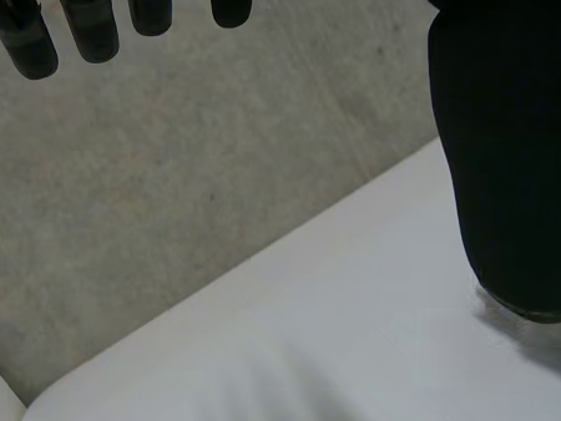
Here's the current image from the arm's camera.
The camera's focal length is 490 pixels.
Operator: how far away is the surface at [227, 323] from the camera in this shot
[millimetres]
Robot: 515 millimetres
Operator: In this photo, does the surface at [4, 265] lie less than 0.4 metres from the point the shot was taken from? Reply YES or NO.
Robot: NO
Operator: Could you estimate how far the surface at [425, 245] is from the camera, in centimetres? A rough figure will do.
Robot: 44 centimetres
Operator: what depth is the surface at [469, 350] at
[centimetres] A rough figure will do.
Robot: 30 centimetres
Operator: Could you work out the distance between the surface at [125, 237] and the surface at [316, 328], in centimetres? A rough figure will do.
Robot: 33 centimetres
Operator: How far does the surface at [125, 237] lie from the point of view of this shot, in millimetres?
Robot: 638 millimetres
